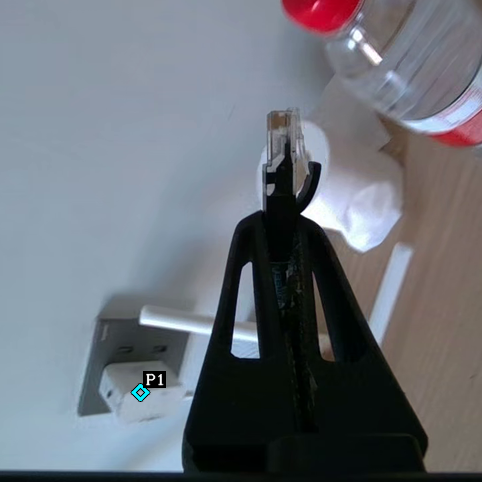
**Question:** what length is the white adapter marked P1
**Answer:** 75 mm

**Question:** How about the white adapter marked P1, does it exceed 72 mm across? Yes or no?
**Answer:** no

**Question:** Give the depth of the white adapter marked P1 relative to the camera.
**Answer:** 361 mm

